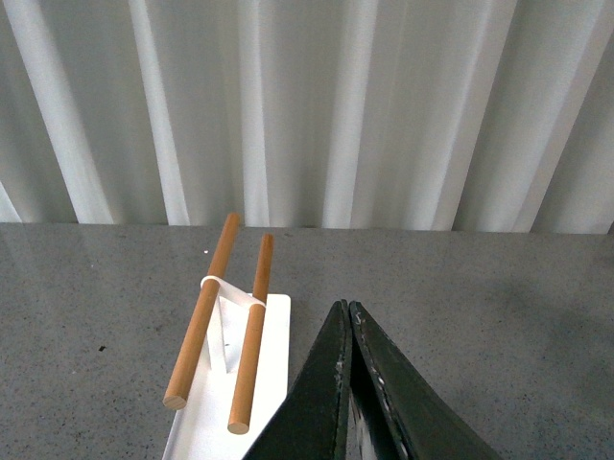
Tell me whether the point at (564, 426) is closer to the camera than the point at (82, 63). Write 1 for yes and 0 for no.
1
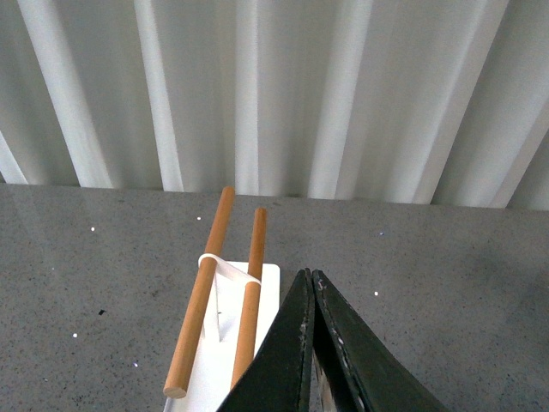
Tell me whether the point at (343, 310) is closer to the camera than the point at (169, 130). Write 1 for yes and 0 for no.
1
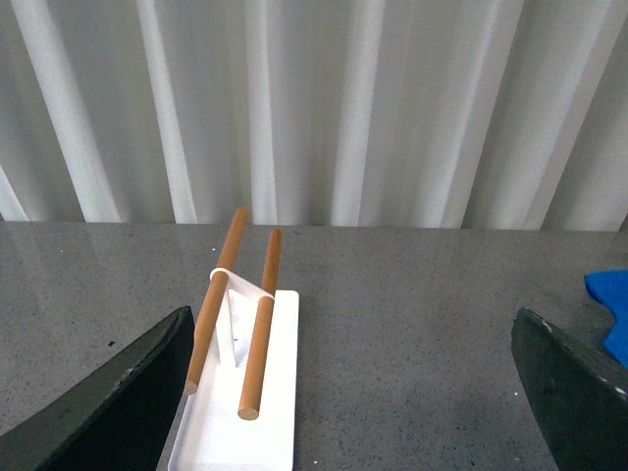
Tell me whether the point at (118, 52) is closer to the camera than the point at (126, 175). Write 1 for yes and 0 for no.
1
